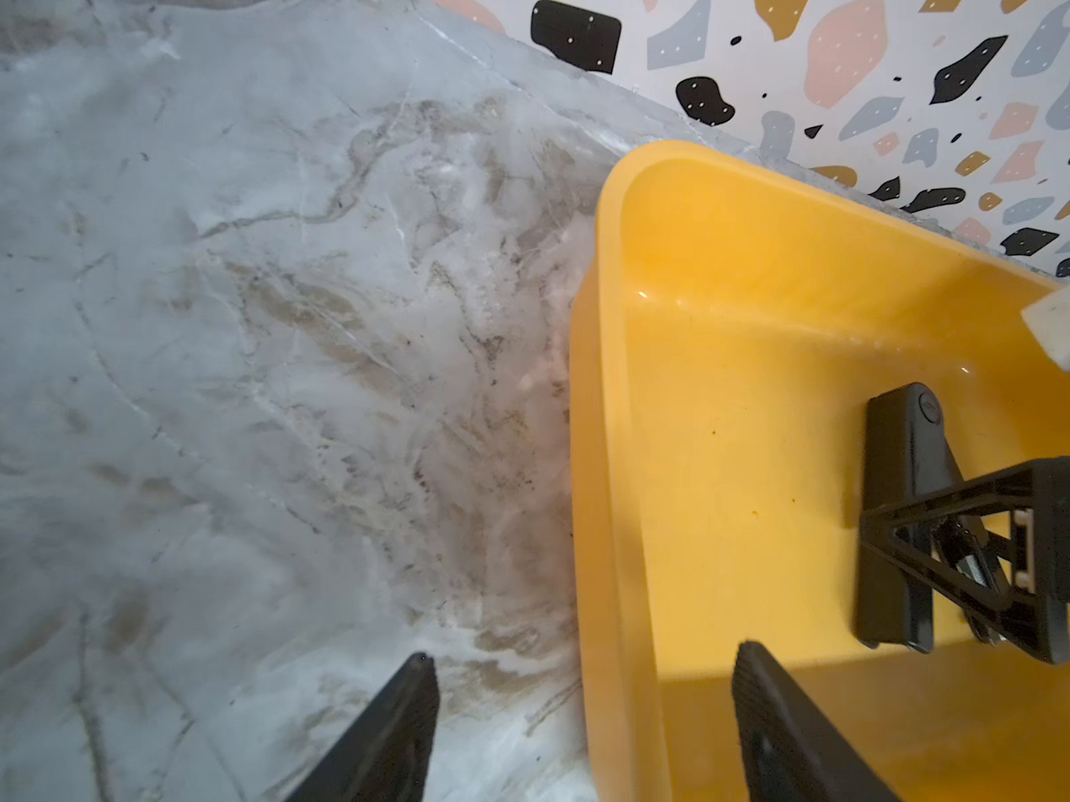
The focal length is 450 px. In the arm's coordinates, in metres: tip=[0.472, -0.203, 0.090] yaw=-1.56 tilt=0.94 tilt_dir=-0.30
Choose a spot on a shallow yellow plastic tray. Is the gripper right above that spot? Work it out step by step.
Shallow yellow plastic tray: pixel (766, 302)
Where the gripper would land: (497, 652)
Gap right in the picture ≈ 0.124 m
Gap up in the picture ≈ 0.153 m
Picture right, in the arm's axes = (cos(yaw), sin(yaw)) = (cos(-1.56), sin(-1.56)) = (0.011, -1.000)
Picture up, in the arm's axes = (-sin(yaw), cos(yaw)) = (1.000, 0.011)
Move = gap right × picture right + gap up × picture up = 0.124 × (0.011, -1.000) + 0.153 × (1.000, 0.011) = (0.154, -0.122) m
Goal = tip + move = (0.472, -0.203) + (0.154, -0.122) = (0.626, -0.325) m
Distance to move = √(0.154² + (-0.122)²) = 0.196 m
Lined up (within 0.02 m)? 0.196 ≥ 0.02, so no
